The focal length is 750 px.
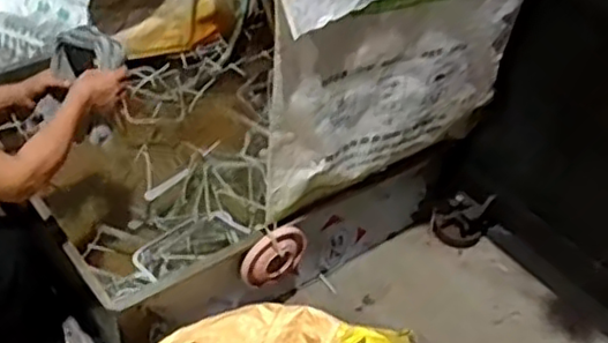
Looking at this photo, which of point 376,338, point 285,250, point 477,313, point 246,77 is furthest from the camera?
point 246,77

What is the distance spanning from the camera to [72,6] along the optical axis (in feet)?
8.28

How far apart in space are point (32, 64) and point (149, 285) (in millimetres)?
1148

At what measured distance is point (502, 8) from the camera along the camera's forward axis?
1.57 meters

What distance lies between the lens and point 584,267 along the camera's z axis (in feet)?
6.09

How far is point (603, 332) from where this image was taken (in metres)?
1.89

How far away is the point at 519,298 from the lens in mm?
1928

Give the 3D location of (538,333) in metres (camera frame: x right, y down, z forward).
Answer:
(0.566, 0.393, 1.810)

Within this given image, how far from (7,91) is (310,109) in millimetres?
645

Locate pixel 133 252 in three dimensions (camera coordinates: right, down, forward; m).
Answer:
(-0.405, 0.192, 1.748)

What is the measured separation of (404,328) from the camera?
1814 millimetres

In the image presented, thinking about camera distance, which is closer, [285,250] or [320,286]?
[285,250]

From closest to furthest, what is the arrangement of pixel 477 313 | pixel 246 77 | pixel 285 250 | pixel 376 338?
pixel 376 338 < pixel 285 250 < pixel 477 313 < pixel 246 77

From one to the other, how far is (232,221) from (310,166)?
0.37 metres

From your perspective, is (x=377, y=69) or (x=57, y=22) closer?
(x=377, y=69)

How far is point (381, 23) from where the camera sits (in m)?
1.43

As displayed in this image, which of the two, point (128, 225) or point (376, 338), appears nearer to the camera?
point (376, 338)

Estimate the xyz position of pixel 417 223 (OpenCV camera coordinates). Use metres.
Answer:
(0.309, 0.145, 2.063)

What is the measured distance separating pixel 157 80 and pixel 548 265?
1194 mm

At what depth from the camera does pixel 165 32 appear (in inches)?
87.69

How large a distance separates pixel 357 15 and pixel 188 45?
3.510 feet

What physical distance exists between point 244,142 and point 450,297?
0.68 metres

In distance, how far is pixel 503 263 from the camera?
2011mm
